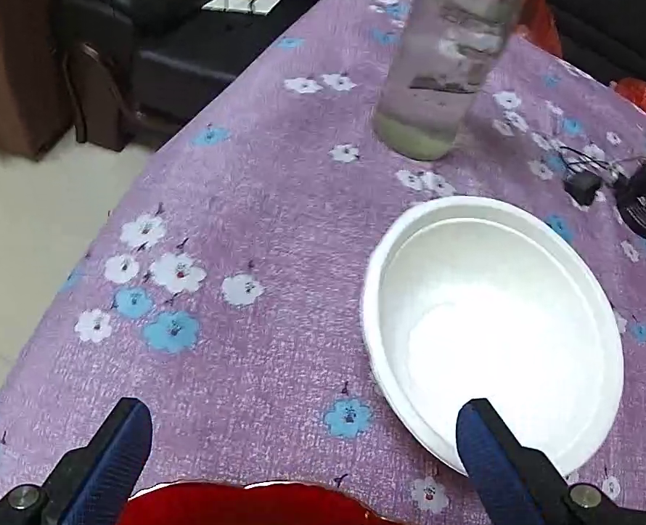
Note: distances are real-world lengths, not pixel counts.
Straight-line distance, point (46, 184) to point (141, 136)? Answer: around 33.6 centimeters
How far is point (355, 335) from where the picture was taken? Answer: around 23.4 centimeters
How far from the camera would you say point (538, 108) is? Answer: around 40.3 centimeters
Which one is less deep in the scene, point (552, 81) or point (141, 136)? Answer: point (552, 81)
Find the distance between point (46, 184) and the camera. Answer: around 114.1 centimeters
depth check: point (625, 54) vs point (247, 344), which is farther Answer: point (625, 54)
